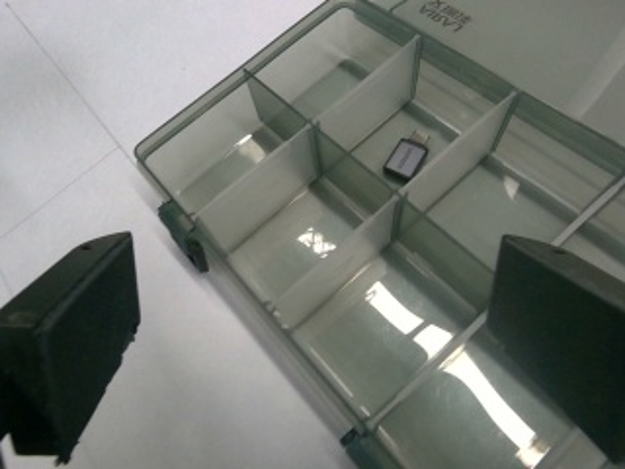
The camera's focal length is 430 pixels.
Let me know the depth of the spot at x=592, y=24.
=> About 23.0 cm
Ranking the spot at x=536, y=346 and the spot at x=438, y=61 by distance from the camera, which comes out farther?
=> The spot at x=438, y=61
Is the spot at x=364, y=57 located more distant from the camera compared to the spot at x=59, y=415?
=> Yes
